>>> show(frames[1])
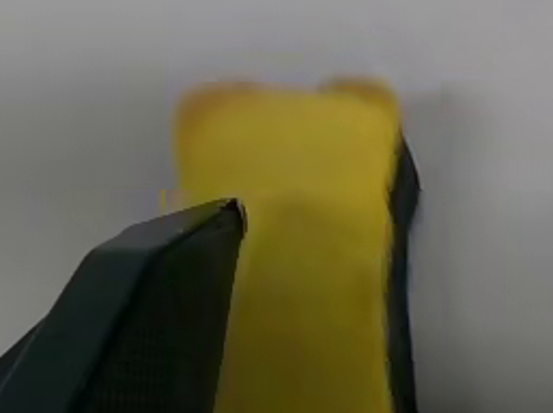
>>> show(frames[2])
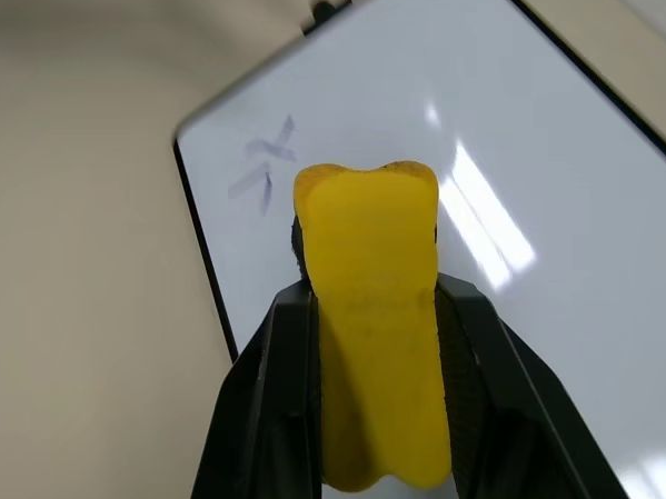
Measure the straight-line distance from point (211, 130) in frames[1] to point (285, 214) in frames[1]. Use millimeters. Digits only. 17
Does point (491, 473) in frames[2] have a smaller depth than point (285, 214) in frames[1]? yep
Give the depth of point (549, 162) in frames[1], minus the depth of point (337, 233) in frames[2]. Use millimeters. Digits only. 44
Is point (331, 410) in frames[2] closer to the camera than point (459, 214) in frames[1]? yep
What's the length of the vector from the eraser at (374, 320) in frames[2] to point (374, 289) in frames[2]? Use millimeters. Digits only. 6
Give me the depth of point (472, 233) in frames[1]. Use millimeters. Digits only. 134
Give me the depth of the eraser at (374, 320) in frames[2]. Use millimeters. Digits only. 87
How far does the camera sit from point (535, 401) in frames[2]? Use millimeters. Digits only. 63
